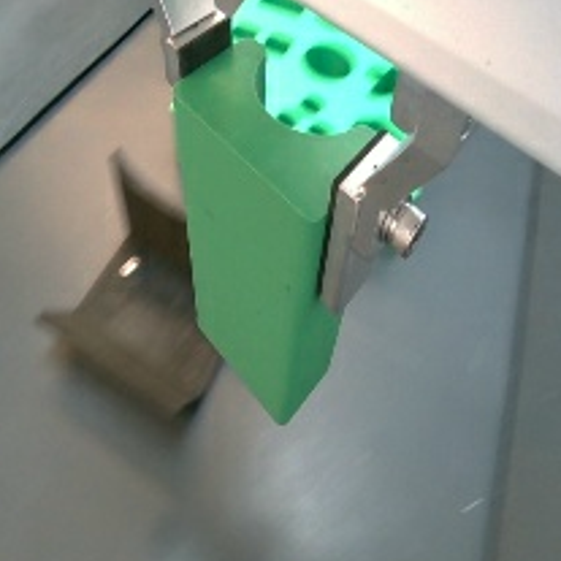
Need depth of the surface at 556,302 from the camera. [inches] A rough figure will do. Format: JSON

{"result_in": 14}

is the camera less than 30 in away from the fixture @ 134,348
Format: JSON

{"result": true}

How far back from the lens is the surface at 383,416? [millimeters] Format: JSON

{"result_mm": 321}

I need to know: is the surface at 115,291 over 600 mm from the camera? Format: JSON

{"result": false}

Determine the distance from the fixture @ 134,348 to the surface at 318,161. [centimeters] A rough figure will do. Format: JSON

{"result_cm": 24}

